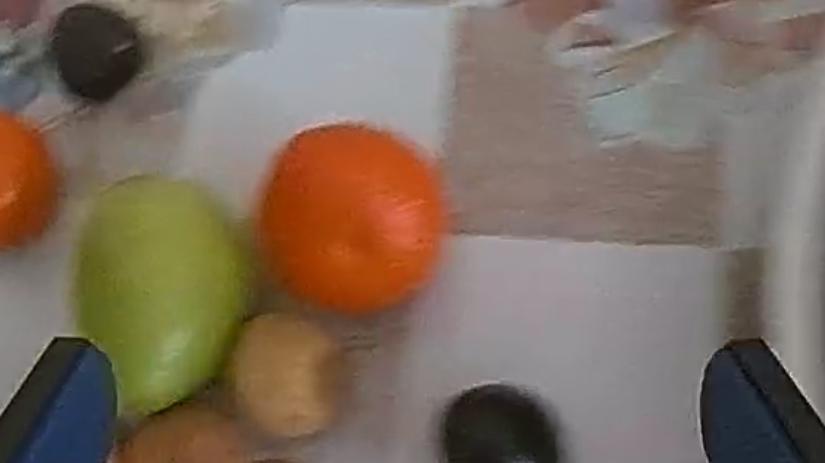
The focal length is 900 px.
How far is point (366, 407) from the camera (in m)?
0.185
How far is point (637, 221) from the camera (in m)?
0.192
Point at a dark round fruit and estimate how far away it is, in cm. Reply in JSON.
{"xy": [499, 438], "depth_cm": 15.5}
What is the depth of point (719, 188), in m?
0.191
